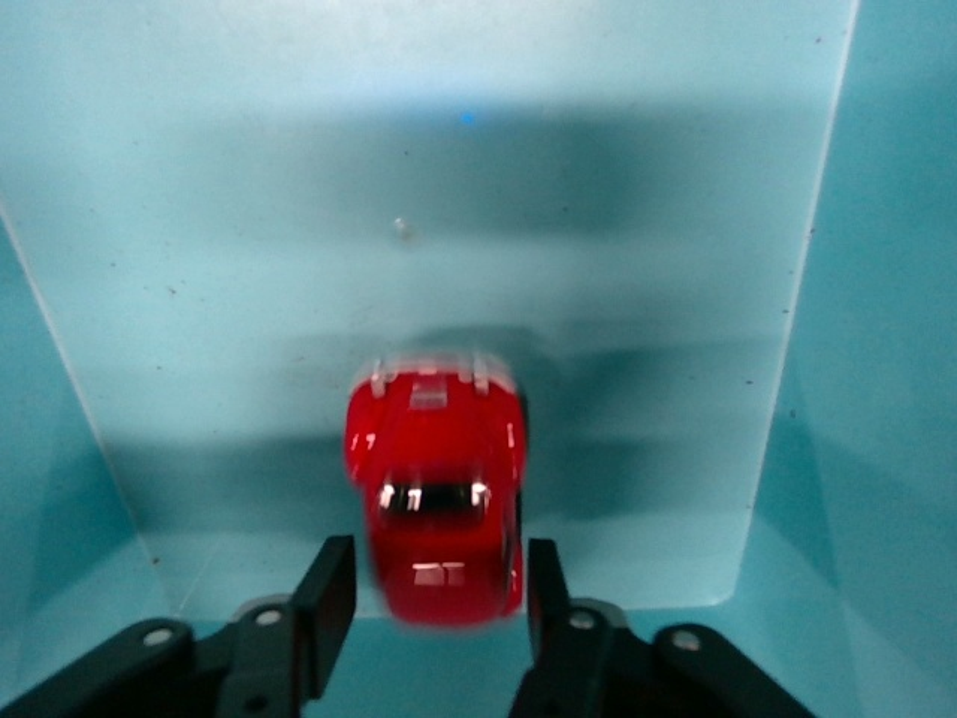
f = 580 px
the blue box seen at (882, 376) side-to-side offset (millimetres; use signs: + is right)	105
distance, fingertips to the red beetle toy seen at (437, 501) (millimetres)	36
